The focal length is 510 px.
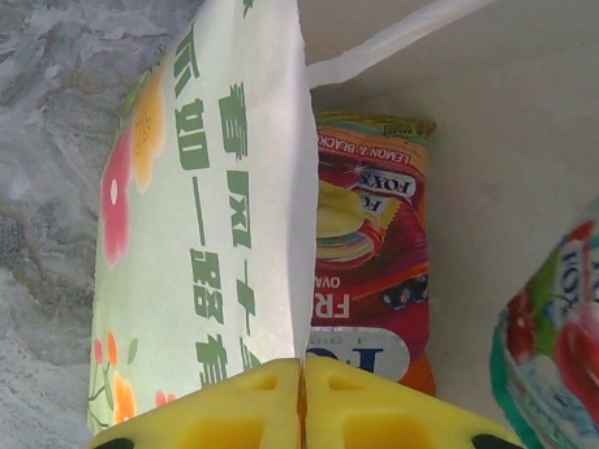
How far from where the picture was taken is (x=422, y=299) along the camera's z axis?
229mm

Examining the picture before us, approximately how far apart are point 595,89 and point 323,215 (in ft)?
0.394

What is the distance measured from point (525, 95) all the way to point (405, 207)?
0.237 feet

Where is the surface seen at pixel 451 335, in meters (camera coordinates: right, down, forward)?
(0.079, 0.057, 0.271)

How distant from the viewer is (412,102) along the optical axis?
0.263 m

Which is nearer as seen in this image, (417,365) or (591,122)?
(591,122)

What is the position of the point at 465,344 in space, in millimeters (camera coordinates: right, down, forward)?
(83, 60, 261)

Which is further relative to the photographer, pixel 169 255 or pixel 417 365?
pixel 417 365

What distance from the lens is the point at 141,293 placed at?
0.646ft

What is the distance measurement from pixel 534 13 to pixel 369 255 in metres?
0.115

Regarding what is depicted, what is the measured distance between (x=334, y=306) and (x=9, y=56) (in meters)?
0.246

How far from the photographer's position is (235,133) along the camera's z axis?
0.118m

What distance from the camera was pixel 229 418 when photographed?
0.234ft

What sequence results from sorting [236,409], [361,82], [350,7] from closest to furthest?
[236,409]
[350,7]
[361,82]

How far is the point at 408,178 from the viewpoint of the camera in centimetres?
23.5

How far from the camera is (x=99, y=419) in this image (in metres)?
0.272

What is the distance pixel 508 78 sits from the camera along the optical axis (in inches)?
8.73

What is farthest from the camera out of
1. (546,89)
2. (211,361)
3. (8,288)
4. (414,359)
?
(8,288)

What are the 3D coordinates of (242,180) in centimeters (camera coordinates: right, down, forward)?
(-1.3, -1.0, 11.6)

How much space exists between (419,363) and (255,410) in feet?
0.599

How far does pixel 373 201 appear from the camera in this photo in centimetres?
23.1

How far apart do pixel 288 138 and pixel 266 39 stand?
21 mm
